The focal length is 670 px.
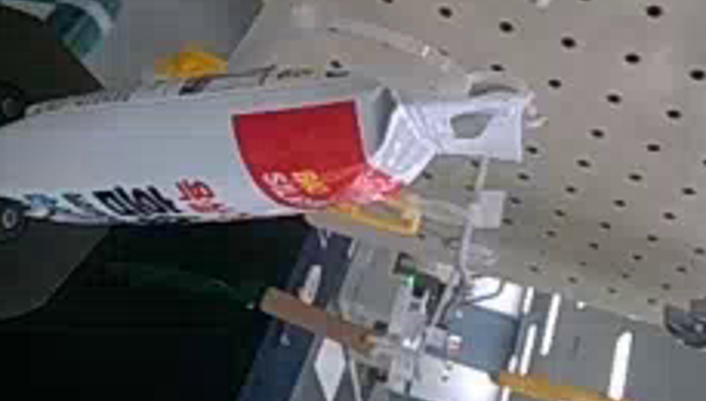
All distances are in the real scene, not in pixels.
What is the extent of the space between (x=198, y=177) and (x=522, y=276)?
0.437 meters

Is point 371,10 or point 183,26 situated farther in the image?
point 183,26

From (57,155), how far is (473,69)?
25.2 cm

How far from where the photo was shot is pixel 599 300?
0.502 meters

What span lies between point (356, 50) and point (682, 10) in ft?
0.530

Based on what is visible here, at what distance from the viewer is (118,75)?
546 millimetres

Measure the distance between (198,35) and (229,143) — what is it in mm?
381

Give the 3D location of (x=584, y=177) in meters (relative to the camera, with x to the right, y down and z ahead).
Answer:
(0.132, -0.013, 0.373)

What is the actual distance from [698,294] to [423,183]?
0.201m

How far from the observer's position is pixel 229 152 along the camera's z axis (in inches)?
3.92

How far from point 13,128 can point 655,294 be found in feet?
1.468

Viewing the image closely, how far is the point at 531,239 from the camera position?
1.487 ft

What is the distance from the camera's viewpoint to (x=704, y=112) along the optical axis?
299 mm

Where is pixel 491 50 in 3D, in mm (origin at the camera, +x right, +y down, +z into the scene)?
(67, -72, 315)

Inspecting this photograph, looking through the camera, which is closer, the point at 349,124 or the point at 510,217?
the point at 349,124

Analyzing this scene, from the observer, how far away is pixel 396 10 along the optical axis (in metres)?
0.316

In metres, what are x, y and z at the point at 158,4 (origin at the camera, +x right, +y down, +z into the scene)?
(-0.127, -0.129, 0.443)

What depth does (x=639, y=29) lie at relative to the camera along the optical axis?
0.273 meters

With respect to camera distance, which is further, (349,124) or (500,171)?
(500,171)

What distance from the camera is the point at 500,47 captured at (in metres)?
0.311

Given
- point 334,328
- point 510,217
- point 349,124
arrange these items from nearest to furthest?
point 349,124, point 510,217, point 334,328

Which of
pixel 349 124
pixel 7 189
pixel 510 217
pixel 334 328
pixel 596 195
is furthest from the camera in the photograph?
pixel 334 328

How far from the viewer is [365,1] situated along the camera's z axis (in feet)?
1.043
